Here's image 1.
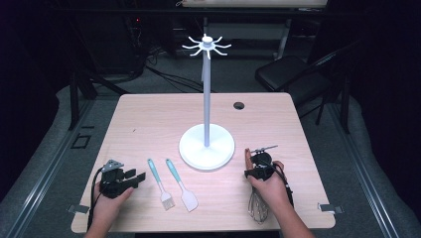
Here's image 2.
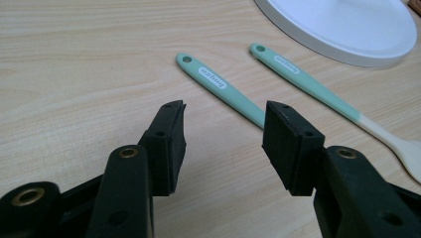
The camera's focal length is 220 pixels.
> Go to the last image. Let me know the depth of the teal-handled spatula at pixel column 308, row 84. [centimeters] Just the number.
17.7
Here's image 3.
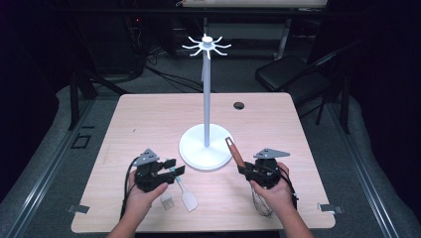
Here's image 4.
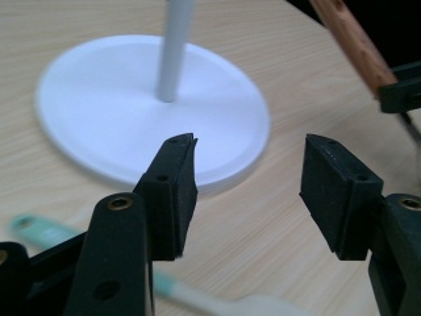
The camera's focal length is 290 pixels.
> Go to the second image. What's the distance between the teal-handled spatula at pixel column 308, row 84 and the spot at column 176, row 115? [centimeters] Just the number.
13.2
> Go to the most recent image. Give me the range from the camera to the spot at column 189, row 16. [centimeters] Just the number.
21.9
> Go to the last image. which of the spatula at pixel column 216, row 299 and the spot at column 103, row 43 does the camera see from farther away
spot at column 103, row 43
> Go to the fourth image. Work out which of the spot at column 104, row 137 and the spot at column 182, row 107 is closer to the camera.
spot at column 104, row 137
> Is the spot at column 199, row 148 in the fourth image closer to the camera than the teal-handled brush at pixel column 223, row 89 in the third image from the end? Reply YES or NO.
NO
